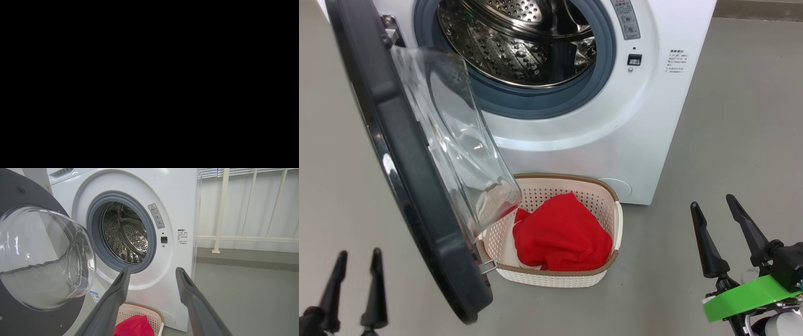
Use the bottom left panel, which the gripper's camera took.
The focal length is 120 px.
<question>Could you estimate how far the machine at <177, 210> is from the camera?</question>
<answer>0.320m</answer>
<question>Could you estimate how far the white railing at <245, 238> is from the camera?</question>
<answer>0.954m</answer>
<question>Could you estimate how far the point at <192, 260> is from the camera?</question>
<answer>0.360m</answer>
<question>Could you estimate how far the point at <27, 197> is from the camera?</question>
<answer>0.272m</answer>
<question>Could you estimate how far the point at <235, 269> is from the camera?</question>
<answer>0.959m</answer>
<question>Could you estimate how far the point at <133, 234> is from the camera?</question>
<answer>0.761m</answer>
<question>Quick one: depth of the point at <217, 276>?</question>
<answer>0.898m</answer>
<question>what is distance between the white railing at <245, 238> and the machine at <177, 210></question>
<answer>0.989m</answer>
